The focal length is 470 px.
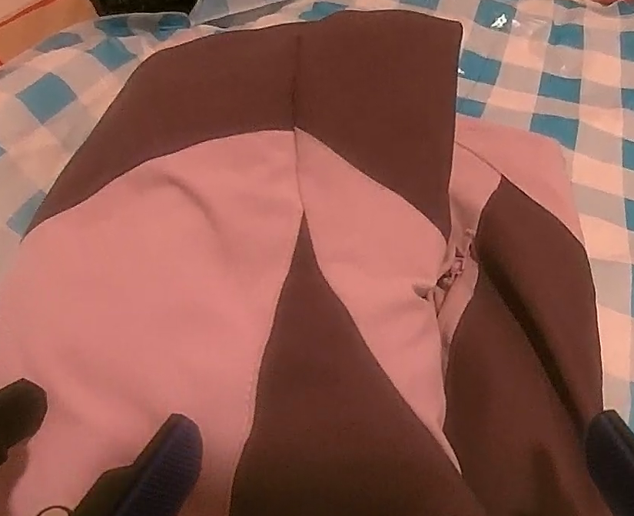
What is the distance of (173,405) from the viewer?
12.4 cm

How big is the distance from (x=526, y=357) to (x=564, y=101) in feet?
1.532

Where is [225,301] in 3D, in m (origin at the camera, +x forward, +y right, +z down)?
(0.141, -0.028, 0.013)

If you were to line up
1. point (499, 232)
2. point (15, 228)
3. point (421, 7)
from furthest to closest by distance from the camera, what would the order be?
1. point (421, 7)
2. point (15, 228)
3. point (499, 232)

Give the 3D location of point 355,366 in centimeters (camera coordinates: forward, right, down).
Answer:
(12.6, 1.0, 2.9)

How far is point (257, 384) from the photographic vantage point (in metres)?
0.124

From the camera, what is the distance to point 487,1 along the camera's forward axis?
60.4 centimetres

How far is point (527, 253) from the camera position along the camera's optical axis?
188 mm

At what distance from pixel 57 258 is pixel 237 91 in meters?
0.097

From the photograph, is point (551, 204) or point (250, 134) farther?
point (551, 204)

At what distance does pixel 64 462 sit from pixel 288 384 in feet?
0.252

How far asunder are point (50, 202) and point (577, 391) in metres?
0.247

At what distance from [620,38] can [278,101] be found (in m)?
0.618

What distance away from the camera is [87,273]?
15.8 centimetres

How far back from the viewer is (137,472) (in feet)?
0.286

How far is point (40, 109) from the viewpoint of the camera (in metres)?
0.432

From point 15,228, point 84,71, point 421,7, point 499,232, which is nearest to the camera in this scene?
point 499,232

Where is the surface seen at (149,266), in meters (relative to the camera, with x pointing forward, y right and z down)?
(0.150, -0.055, 0.002)

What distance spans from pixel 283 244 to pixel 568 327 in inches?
4.49

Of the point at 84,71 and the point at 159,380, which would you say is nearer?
the point at 159,380

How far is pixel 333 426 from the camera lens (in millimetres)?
114

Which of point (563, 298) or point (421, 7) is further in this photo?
point (421, 7)

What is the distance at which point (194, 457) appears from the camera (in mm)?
107
